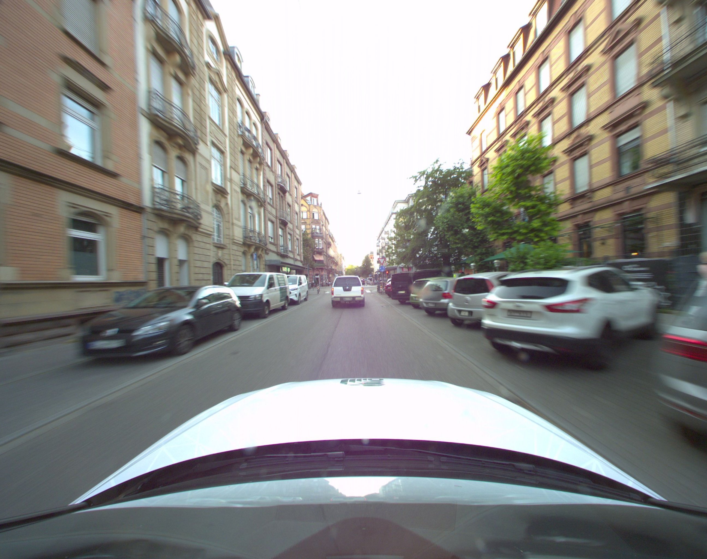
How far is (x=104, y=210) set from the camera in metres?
8.07

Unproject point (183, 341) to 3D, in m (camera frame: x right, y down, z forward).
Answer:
(-3.66, 1.30, 5.54)

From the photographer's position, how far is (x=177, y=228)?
11.2 meters

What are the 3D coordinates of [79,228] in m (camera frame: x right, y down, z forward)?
(-8.19, -1.44, 7.76)

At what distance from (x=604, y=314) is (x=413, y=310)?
845 cm

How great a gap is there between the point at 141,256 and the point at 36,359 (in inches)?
189

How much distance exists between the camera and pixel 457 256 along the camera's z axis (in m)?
25.1

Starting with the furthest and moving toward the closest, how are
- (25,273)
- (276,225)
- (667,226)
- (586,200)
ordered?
(276,225), (586,200), (667,226), (25,273)

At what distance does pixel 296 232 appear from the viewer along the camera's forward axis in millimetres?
35579

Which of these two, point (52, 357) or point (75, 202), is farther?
point (75, 202)

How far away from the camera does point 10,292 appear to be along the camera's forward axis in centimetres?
581

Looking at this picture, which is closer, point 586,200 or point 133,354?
point 133,354

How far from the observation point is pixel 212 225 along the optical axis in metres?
14.0

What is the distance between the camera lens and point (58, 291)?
6.79 meters

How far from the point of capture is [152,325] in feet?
16.5

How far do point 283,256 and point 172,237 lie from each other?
16987 millimetres

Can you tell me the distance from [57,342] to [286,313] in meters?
7.18

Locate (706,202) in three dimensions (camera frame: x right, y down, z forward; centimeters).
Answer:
(1233, -264, 937)

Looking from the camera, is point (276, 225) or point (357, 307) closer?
point (357, 307)

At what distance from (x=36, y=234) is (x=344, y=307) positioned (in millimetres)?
11278

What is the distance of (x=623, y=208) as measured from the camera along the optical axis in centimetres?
1208

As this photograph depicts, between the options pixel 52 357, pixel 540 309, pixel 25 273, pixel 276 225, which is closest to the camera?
pixel 540 309

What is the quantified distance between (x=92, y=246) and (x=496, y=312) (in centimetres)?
1138
